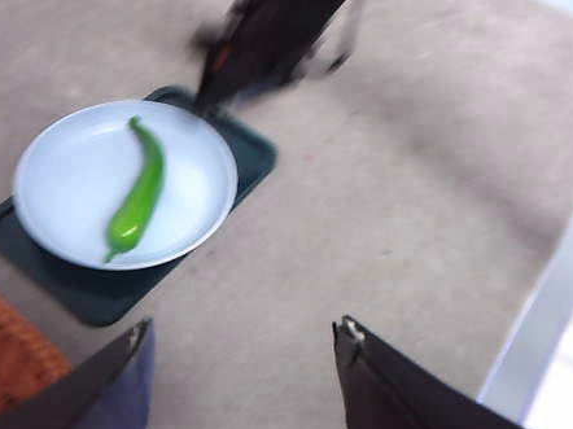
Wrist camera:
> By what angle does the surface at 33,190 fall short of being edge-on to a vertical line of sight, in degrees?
51°
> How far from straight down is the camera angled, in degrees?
37°
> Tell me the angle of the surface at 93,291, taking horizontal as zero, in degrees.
1°
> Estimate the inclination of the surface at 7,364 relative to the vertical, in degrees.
25°
